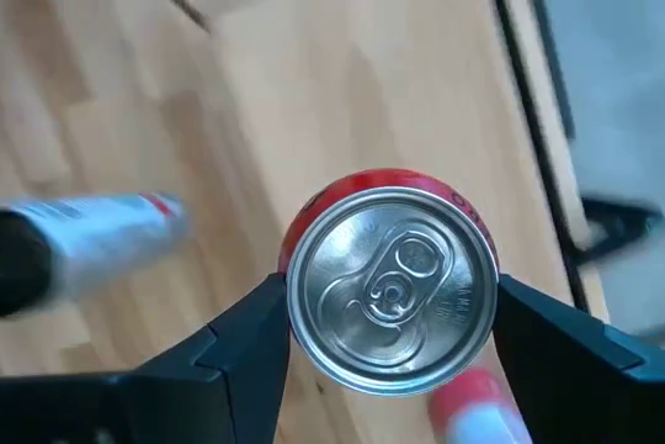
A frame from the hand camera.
Centering the tool tip on the red can @ (390, 292) calls for a sideways translation of 0.3 centimeters left.
From the viewpoint of this photo, the red can @ (390, 292) is 10.3 centimeters away.
